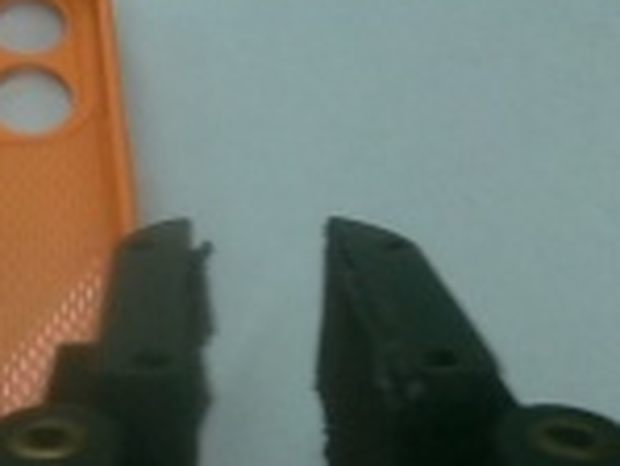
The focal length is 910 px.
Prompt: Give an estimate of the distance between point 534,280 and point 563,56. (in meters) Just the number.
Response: 0.066

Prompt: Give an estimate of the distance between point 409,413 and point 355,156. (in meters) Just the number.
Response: 0.118

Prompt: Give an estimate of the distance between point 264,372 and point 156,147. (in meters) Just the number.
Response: 0.050

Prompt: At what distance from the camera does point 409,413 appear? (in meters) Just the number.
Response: 0.072

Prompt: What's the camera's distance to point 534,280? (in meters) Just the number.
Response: 0.182

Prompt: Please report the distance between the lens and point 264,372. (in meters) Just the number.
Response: 0.155

